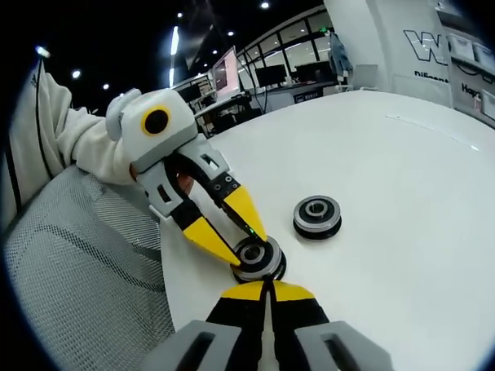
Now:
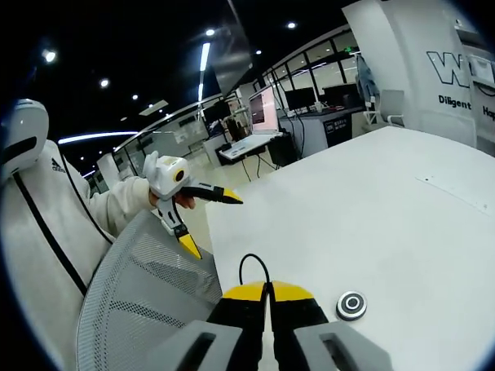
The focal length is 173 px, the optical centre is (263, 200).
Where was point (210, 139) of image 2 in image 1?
hidden
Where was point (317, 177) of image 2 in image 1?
[277, 123]
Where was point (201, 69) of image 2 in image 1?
[172, 53]
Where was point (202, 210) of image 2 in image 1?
hidden
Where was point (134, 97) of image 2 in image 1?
[105, 86]
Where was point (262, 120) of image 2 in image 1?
[225, 84]
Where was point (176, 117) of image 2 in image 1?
hidden
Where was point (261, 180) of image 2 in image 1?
[221, 135]
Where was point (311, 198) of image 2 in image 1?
[268, 137]
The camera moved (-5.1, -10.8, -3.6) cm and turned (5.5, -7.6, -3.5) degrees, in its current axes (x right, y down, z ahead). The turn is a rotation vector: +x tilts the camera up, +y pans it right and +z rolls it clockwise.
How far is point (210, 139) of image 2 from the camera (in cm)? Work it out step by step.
Same point in image 1: hidden, so can't triangulate
Depth by eye ≈ 377.1 cm
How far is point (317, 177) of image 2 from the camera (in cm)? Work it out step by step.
Same point in image 1: (277, 123)
Lens distortion: too large to triangulate
Depth by eye ≈ 53.5 cm
